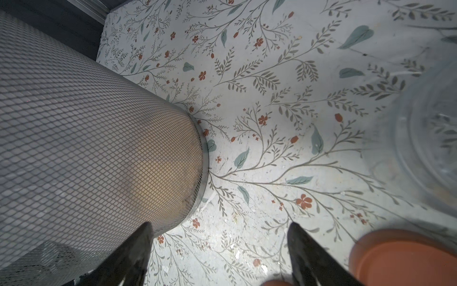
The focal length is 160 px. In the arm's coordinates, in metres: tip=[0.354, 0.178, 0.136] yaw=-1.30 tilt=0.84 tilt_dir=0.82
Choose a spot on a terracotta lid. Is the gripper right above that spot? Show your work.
Terracotta lid: at (394, 257)
Spot straight below the gripper: (272, 205)
Error right in the picture ≈ 0.099 m
Error up in the picture ≈ -0.028 m
Picture right, in the arm's axes = (cos(yaw), sin(yaw)) = (cos(-1.30), sin(-1.30)) = (0.267, -0.964)
Picture up, in the arm's axes = (-sin(yaw), cos(yaw)) = (0.964, 0.267)
Move = error right · picture right + error up · picture up = 0.099 · (0.267, -0.964) + (-0.028) · (0.964, 0.267) = (-0.001, -0.103) m
Target = tip + move = (0.354, 0.178) + (-0.001, -0.103) = (0.353, 0.075) m
Distance to move = √((-0.001)² + (-0.103)²) = 0.103 m
Lined up (within 0.02 m)? 0.103 ≥ 0.02, so no
